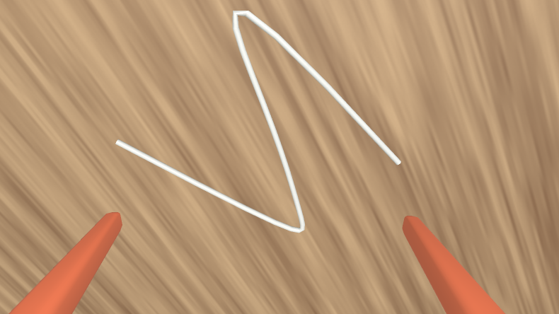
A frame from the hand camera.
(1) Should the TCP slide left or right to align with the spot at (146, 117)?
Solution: Left
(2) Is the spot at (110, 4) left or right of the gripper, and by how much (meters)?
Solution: 0.073 m to the left
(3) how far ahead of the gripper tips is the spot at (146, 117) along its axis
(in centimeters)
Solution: Roughly 8.5 cm
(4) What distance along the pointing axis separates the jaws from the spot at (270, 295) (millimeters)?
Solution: Roughly 80 mm
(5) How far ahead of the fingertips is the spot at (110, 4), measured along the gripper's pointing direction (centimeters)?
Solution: Roughly 8.8 cm
